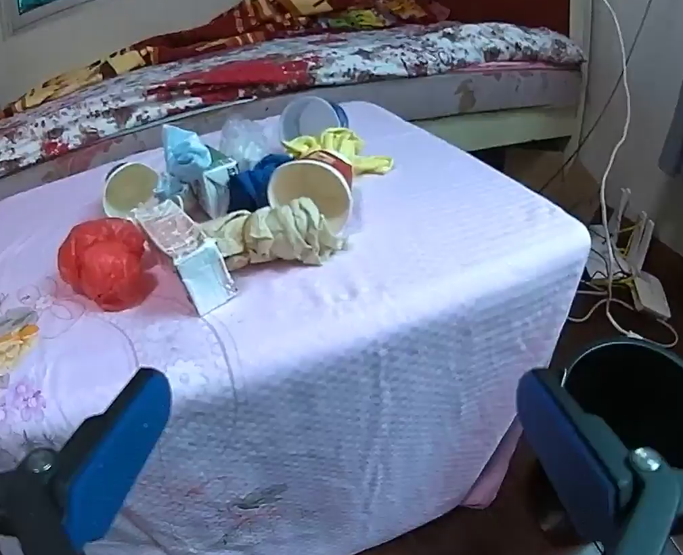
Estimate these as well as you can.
Question: Distance from the surface at column 353, row 221 to the surface at column 149, row 185?
Answer: 9.4 inches

Question: Let me know how far beyond the surface at column 163, row 325 the surface at column 353, row 221 sits along the viewing direction.
Answer: 3.6 inches

Question: Check whether the surface at column 149, row 185 lies at a greater depth than the surface at column 413, row 263.
Answer: Yes

